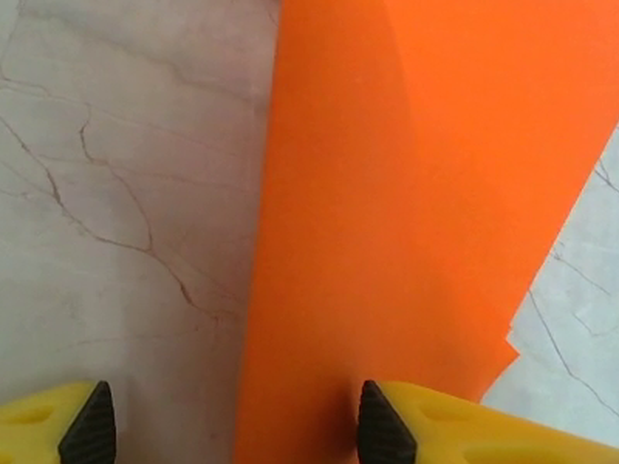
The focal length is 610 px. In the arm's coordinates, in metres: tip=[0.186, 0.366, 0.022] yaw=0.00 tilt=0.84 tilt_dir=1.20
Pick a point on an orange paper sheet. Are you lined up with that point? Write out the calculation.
Orange paper sheet: pixel (471, 39)
Going straight down, the gripper lands at: (229, 412)
Gap right in the image ≈ 0.057 m
Gap up in the image ≈ 0.077 m
Image right, in the arm's axes = (cos(yaw), sin(yaw)) = (cos(0.00), sin(0.00)) = (1.000, 0.000)
Image up, in the arm's axes = (-sin(yaw), cos(yaw)) = (0.000, 1.000)
Move = gap right × image right + gap up × image up = 0.057 × (1.000, 0.000) + 0.077 × (0.000, 1.000) = (0.057, 0.077) m
New position = tip + move = (0.186, 0.366) + (0.057, 0.077) = (0.243, 0.443) m
Distance to move = √(0.057² + 0.077²) = 0.096 m
Lined up (within 0.02 m)? 0.096 ≥ 0.02, so no
